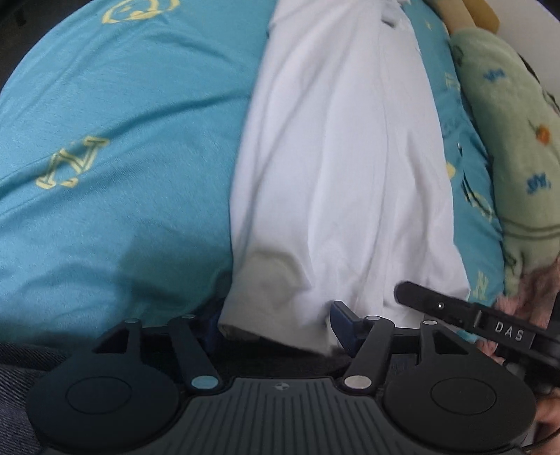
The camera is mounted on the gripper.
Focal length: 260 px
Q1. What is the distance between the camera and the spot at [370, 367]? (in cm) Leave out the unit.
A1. 6.5

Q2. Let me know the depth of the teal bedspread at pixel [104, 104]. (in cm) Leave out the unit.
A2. 12.9

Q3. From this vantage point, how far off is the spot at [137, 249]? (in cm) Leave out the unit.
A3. 14.0

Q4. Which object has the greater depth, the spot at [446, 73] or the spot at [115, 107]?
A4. spot at [446, 73]

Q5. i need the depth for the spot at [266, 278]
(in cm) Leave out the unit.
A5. 14.1

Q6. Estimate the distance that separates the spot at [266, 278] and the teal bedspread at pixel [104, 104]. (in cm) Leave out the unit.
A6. 16.3

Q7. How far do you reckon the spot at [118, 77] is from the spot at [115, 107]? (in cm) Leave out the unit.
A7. 2.9

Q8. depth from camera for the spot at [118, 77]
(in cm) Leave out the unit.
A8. 13.3

